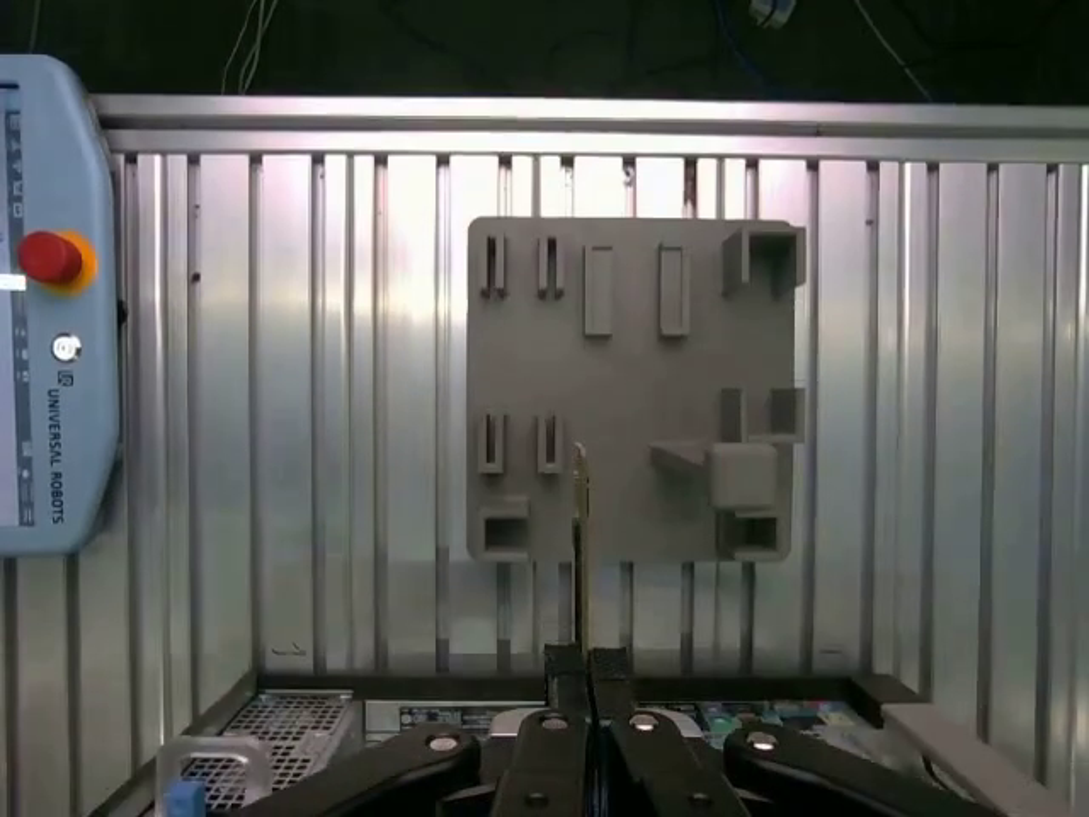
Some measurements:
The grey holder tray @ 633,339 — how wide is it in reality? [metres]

0.201 m

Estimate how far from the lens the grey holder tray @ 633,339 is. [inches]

16.8 in

